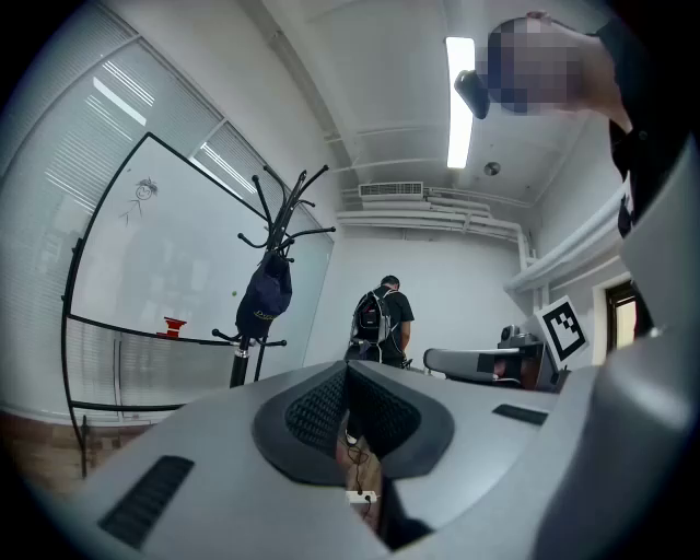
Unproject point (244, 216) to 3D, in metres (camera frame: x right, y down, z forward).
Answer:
(-0.659, -0.409, 0.907)

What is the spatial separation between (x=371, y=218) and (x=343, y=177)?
87.8cm

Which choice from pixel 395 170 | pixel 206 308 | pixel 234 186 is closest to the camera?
pixel 206 308

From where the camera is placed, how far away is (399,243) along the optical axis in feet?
8.390

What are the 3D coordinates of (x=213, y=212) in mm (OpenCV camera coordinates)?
(-746, -375, 727)

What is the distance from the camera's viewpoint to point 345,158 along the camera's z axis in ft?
7.202

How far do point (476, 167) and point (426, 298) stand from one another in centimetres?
186.2

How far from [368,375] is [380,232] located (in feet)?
9.287

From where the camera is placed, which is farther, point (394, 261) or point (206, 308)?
point (394, 261)

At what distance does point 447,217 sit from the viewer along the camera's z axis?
1.990 metres

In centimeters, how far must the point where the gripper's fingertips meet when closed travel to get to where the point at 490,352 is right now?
13.1

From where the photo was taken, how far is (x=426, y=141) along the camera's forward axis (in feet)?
5.010

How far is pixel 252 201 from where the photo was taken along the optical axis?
50.90 inches

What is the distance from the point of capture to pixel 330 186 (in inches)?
92.01

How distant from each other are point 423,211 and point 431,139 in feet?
3.102

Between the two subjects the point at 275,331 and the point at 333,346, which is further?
the point at 333,346

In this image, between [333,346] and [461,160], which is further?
[333,346]

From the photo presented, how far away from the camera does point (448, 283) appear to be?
211.8 cm

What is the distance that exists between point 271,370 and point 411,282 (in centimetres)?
217.4

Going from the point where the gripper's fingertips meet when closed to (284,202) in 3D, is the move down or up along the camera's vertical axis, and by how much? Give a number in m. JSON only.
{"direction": "up", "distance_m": 0.357}

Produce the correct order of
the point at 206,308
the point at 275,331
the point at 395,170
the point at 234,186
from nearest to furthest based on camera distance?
1. the point at 206,308
2. the point at 234,186
3. the point at 275,331
4. the point at 395,170

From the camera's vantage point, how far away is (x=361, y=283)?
2.495 meters

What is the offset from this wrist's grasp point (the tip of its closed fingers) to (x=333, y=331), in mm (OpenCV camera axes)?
(-237, 712, 2261)

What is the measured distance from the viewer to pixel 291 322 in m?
1.988

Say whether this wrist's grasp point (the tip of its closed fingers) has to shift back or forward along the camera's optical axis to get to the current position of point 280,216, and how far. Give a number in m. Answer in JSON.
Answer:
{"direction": "forward", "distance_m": 0.461}

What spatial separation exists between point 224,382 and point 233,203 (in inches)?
57.32

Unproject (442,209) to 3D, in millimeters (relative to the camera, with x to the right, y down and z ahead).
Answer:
(1302, -986, 2008)
